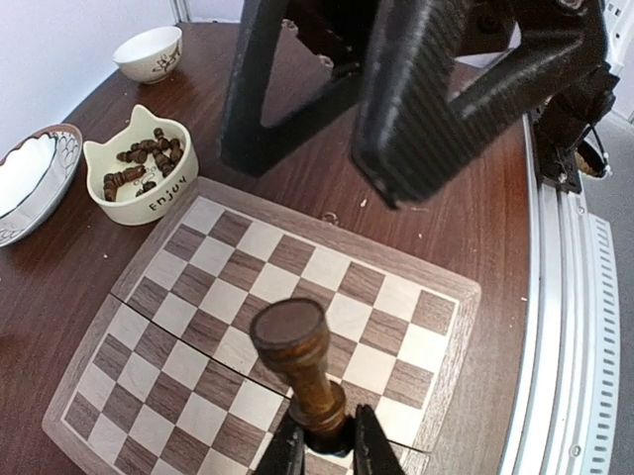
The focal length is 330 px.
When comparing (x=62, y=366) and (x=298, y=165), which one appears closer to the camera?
(x=62, y=366)

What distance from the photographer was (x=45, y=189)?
0.935ft

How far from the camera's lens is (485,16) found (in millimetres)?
78

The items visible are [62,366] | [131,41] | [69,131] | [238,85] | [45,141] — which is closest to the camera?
[238,85]

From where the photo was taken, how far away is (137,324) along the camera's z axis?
237 millimetres

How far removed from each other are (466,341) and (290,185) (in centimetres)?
22.3

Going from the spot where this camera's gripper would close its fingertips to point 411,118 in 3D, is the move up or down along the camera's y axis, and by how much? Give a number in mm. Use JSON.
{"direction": "up", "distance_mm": 71}

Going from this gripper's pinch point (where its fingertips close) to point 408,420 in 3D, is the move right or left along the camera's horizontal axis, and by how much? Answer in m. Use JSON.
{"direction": "right", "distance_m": 0.056}

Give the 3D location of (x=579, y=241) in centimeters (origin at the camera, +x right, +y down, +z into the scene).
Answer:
(28.9, -0.6, 30.8)

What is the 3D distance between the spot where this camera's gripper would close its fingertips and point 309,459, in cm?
13.5

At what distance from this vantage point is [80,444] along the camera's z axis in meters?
0.184

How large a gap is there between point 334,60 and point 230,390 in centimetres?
21.3

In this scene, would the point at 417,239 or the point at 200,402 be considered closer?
the point at 200,402

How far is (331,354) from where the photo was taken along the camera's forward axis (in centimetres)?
23.1

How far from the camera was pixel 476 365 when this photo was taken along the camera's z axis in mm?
249

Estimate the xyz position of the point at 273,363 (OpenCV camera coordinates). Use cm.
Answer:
(-1.1, 2.4, 6.6)

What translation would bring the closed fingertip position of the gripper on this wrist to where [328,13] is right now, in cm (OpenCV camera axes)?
(0.0, -13.5, 0.5)

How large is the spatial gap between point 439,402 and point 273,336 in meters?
0.197

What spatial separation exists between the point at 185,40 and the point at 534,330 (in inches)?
28.31

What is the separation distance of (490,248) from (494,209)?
53 millimetres

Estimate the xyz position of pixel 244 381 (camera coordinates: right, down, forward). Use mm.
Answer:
(-58, 95, 220)

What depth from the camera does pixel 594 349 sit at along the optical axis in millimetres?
247

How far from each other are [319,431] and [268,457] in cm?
1.8

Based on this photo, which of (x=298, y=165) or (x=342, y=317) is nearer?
(x=342, y=317)

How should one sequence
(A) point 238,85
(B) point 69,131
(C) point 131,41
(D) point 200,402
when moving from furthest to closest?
1. (C) point 131,41
2. (B) point 69,131
3. (D) point 200,402
4. (A) point 238,85

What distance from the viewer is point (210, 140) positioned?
37.3 cm

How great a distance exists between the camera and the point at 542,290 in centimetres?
28.1
